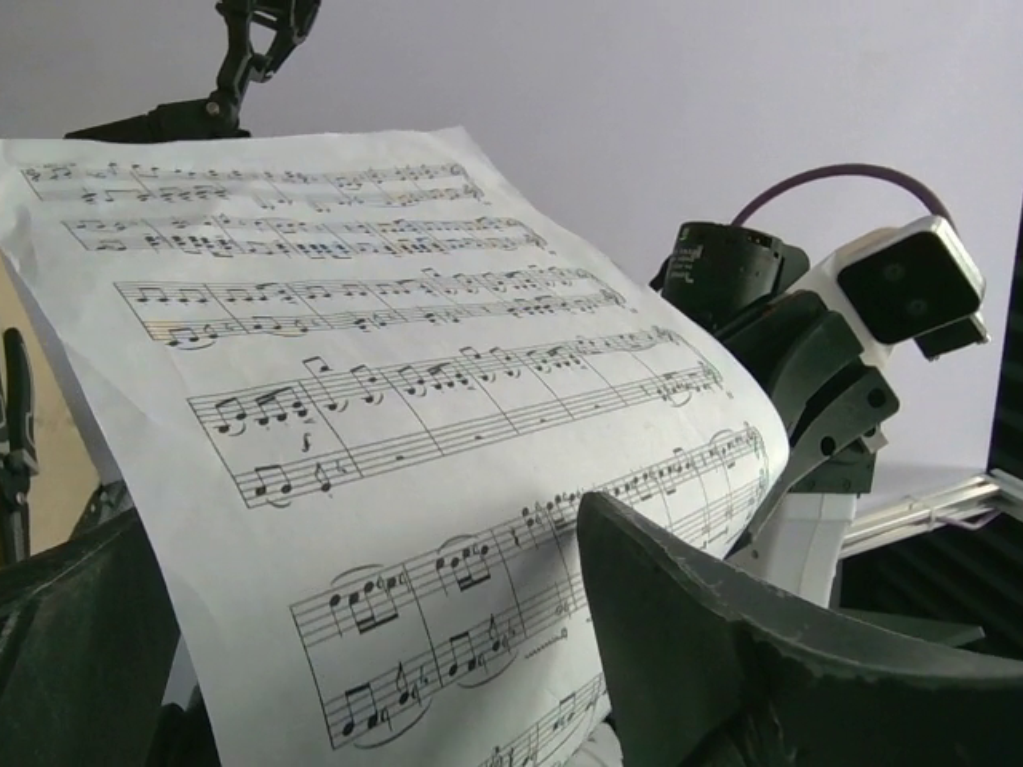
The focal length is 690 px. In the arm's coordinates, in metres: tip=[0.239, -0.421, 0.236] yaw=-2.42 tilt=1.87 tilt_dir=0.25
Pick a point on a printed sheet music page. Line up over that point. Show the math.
Printed sheet music page: at (370, 363)
Going straight down, the gripper lands at: (388, 500)
Offset right in the image ≈ -0.028 m
Offset up in the image ≈ -0.010 m, ignoring height (the point only appears above the landing spot because of the viewpoint)
Image right, in the arm's axes = (cos(yaw), sin(yaw)) = (cos(-2.42), sin(-2.42)) = (-0.751, -0.661)
Image up, in the arm's axes = (-sin(yaw), cos(yaw)) = (0.661, -0.751)
Move = offset right × image right + offset up × image up = -0.028 × (-0.751, -0.661) + (-0.010) × (0.661, -0.751) = (0.014, 0.026) m
Target = tip + move = (0.239, -0.421) + (0.014, 0.026) = (0.253, -0.395) m
Length of the move = √(0.014² + 0.026²) = 0.030 m
Already lined up (within 0.02 m)? 0.030 ≥ 0.02, so no
